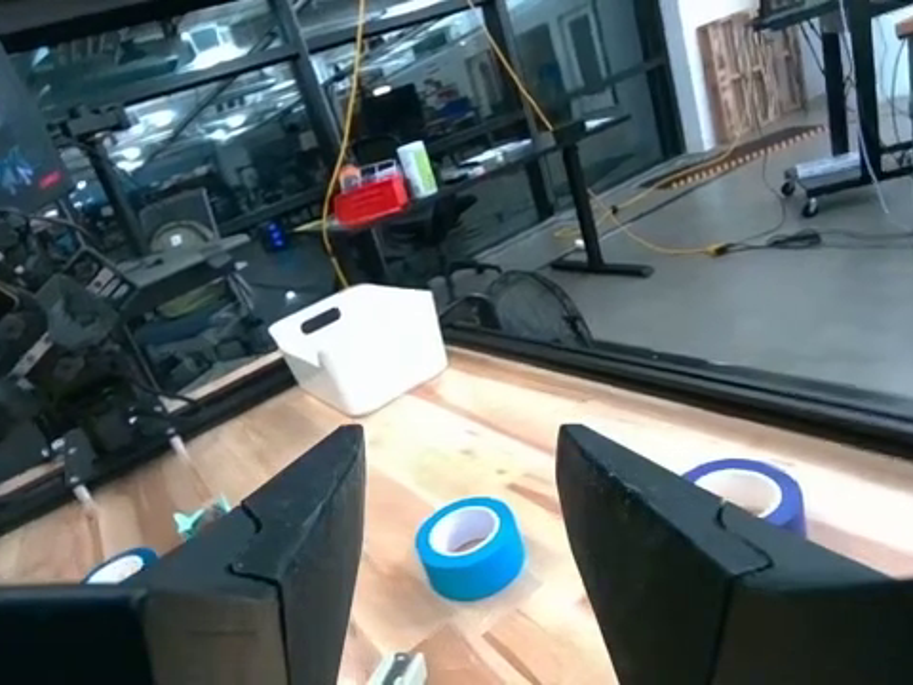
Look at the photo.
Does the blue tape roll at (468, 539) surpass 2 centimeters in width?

yes

